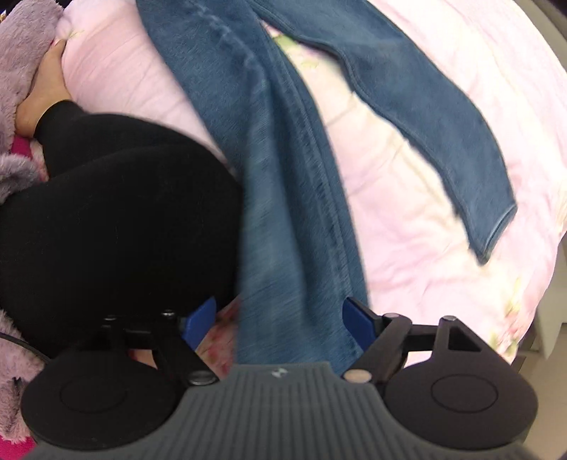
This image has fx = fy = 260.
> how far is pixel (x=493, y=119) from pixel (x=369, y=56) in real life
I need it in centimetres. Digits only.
33.8
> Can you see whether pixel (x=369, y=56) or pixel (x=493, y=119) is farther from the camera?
pixel (x=493, y=119)
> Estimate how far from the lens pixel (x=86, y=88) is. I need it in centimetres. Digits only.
28.1
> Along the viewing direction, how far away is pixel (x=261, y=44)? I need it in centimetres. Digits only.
27.6
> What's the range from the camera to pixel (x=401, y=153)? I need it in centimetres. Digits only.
32.0
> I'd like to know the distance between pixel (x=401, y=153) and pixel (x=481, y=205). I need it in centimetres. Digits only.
16.0
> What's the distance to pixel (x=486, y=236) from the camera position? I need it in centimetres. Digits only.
31.0
